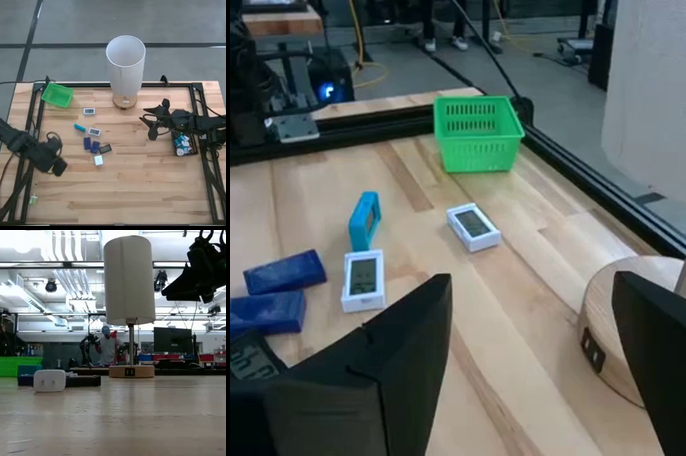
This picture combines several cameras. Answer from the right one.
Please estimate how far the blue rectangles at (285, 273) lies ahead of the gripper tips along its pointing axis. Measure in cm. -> roughly 22.6 cm
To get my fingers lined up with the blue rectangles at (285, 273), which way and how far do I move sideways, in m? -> 0.203 m left
